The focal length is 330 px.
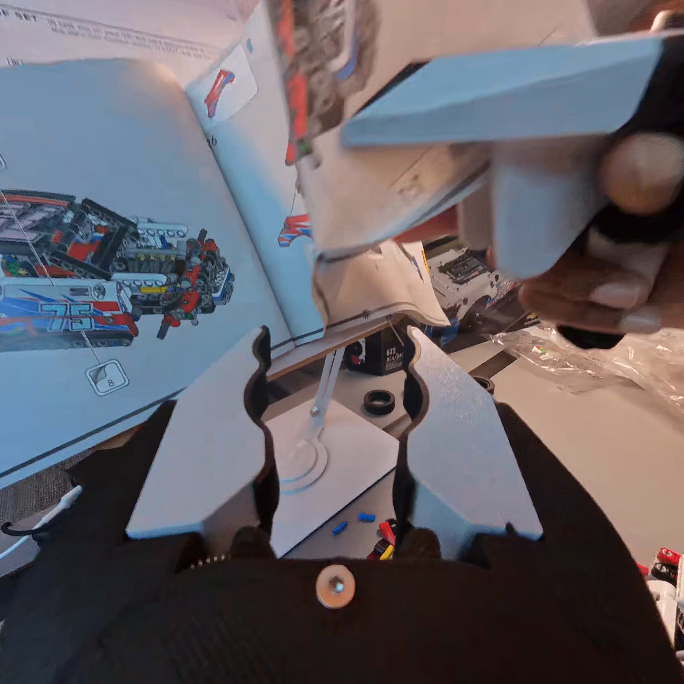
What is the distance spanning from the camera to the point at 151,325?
0.191 meters

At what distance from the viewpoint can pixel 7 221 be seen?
0.165 m

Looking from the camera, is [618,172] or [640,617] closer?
[640,617]

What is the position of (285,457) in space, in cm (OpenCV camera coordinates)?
(-6.3, 13.1, 36.1)

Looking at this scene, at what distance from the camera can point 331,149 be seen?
0.095 metres

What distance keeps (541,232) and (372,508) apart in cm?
28.3

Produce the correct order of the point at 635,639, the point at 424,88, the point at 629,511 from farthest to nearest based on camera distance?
the point at 629,511
the point at 424,88
the point at 635,639

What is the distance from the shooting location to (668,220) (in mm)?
97

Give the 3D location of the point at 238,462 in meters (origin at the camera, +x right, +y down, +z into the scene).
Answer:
(-0.023, 0.027, 0.072)

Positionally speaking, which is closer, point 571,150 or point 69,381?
point 571,150

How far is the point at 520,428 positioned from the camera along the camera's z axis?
0.273ft

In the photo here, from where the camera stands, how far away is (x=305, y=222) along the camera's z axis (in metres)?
0.244

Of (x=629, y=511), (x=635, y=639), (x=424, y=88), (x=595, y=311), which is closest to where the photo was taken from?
(x=635, y=639)

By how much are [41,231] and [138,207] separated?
0.156 feet

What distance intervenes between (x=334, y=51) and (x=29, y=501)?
1.855ft

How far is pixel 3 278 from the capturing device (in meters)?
0.161

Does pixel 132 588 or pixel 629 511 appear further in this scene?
pixel 629 511

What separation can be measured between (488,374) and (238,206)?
0.432m

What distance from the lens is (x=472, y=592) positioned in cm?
4.8

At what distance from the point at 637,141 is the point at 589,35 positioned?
3.3 cm

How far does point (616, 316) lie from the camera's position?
0.451ft

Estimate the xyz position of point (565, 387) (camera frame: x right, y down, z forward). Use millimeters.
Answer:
(315, 67, 470)

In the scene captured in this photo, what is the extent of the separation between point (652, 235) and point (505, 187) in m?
0.048
